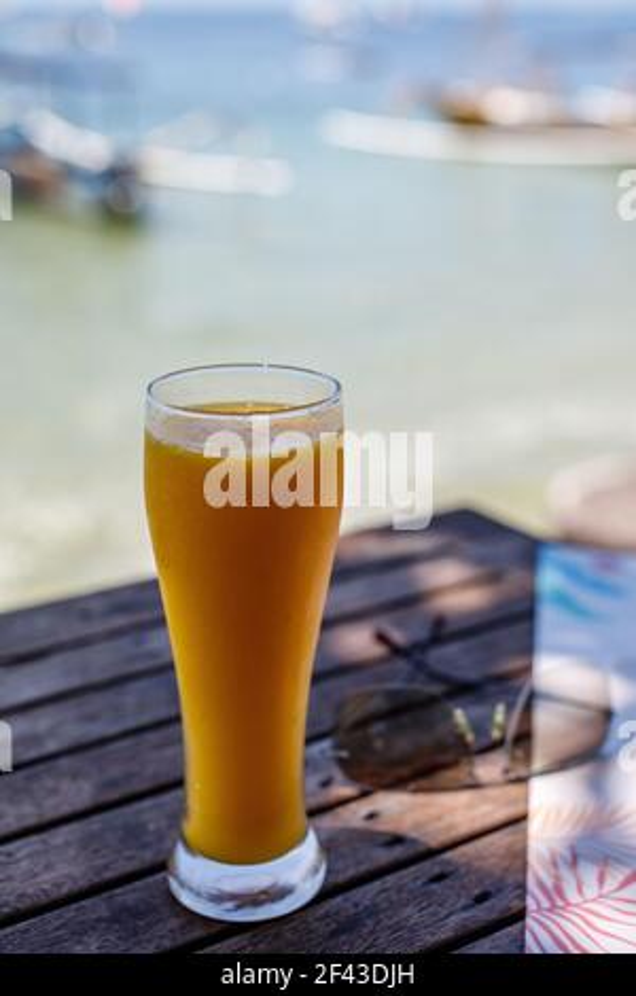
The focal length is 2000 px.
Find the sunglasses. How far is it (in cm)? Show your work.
Pixel: (471, 723)
Edges: (333, 736), (611, 710)
Size in the image = √((611 - 333)² + (736 - 710)²) = 279 px
Physical size ≈ 12.1 cm
Depth = focal length · physical size / size in the image = 2000 · 12.1 / 279 = 86.7 cm
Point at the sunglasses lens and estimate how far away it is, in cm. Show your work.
Pixel: (401, 740)
Edges: (338, 725), (469, 755)
Size in the image = √((469 - 338)² + (755 - 725)²) = 134 px
Physical size ≈ 5.8 cm
Depth = focal length · physical size / size in the image = 2000 · 5.8 / 134 = 86.6 cm
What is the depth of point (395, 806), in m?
0.809
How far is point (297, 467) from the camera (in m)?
0.718
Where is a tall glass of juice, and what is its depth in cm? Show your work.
Pixel: (242, 615)
Edges: (242, 365), (246, 920)
Size in the image = √((246 - 242)² + (920 - 365)²) = 555 px
Physical size ≈ 20.6 cm
Depth = focal length · physical size / size in the image = 2000 · 20.6 / 555 = 74.2 cm
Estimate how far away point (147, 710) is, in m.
0.890
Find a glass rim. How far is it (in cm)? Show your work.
Pixel: (246, 369)
Edges: (147, 393), (340, 390)
Size in the image = √((340 - 147)² + (393 - 390)²) = 193 px
Physical size ≈ 7.1 cm
Depth = focal length · physical size / size in the image = 2000 · 7.1 / 193 = 73.6 cm
